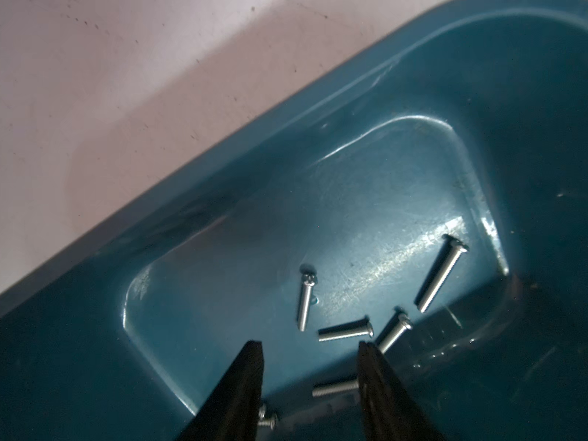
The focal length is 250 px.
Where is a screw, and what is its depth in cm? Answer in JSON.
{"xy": [458, 248], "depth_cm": 13.2}
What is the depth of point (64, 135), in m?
0.126
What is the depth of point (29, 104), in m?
0.123
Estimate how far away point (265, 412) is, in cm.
16.7
